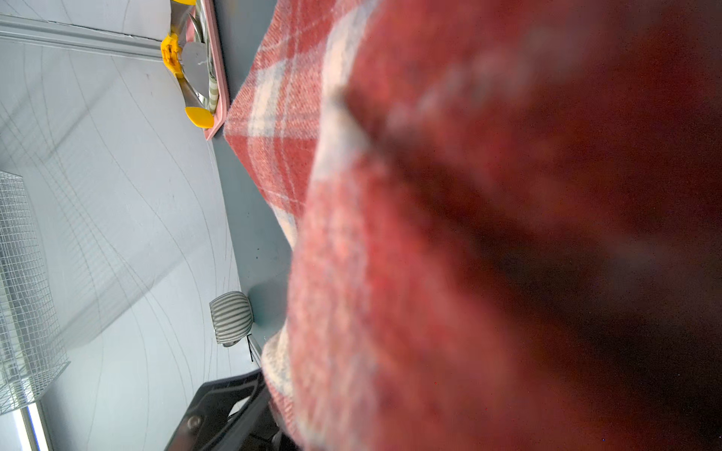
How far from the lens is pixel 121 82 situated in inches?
22.53

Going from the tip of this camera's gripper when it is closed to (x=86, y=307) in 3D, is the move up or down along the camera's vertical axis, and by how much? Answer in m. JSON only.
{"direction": "down", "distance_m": 0.123}

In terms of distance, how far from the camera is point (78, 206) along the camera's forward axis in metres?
0.54

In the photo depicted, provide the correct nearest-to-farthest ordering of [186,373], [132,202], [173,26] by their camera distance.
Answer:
[173,26] → [132,202] → [186,373]

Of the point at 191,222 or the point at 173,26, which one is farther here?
the point at 191,222

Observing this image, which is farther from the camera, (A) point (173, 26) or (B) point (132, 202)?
(B) point (132, 202)

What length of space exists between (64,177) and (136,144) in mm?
141

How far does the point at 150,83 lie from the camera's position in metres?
0.60

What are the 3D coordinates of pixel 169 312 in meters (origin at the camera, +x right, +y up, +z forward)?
(-0.490, -0.212, 0.635)

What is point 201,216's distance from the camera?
2.195 feet

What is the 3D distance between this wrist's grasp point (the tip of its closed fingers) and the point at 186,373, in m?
0.80

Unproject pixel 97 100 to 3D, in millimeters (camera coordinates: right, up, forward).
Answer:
(-583, 249, 551)

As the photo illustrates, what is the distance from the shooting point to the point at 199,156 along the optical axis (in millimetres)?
662

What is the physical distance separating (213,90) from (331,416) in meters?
0.52

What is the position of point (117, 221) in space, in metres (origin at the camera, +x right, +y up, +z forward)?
(-0.561, 0.002, 0.576)

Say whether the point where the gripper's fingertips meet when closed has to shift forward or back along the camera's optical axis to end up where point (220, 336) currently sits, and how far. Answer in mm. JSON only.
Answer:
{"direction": "forward", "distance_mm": 450}

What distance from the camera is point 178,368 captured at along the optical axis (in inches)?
25.69

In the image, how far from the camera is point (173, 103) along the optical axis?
0.63 m

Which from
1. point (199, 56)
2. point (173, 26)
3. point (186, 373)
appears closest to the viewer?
point (199, 56)

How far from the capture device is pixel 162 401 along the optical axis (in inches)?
25.01

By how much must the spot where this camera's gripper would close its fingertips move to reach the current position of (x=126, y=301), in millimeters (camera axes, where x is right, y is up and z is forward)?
(-555, -121, 495)

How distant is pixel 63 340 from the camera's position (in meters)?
0.54

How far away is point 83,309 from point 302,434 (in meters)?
0.78

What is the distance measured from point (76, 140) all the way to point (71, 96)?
83 millimetres

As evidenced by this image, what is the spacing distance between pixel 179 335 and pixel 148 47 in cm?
66.0

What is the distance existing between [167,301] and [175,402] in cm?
25.0

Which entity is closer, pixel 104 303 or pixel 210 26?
pixel 210 26
